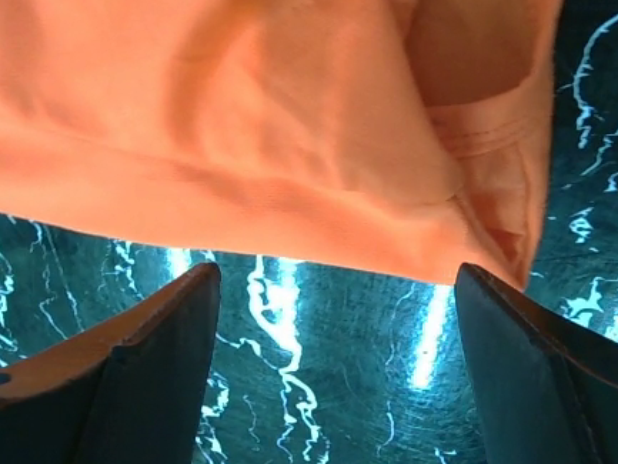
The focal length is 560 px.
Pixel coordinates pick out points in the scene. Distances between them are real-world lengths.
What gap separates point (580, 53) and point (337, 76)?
6.3 cm

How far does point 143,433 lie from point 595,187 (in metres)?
0.137

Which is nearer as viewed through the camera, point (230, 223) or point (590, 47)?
point (590, 47)

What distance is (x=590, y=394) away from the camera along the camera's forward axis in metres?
0.070

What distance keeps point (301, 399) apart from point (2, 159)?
176 mm

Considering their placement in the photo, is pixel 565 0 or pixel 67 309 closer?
pixel 565 0

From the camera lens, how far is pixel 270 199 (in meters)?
0.190

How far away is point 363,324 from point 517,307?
13.2 cm

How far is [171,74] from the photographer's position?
160mm

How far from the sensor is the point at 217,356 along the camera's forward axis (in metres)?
0.293

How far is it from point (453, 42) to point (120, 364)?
0.368 ft

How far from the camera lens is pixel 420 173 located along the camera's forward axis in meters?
0.140

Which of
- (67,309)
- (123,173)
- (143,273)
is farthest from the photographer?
(67,309)

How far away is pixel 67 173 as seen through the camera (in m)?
0.209

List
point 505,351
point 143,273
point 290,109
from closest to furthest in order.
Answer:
point 505,351, point 290,109, point 143,273

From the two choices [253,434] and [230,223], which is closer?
[230,223]

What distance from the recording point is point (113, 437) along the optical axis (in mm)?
84

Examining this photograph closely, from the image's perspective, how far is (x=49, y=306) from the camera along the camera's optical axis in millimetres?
324

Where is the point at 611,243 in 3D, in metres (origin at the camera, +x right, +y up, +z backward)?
(0.095, -0.004, -0.170)

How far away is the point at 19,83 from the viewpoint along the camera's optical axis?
0.178 m

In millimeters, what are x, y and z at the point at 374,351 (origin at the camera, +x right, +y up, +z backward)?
(29, -52, -246)

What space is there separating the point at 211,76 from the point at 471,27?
2.86 inches

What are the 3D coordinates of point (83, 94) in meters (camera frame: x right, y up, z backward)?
(-0.071, 0.043, -0.177)
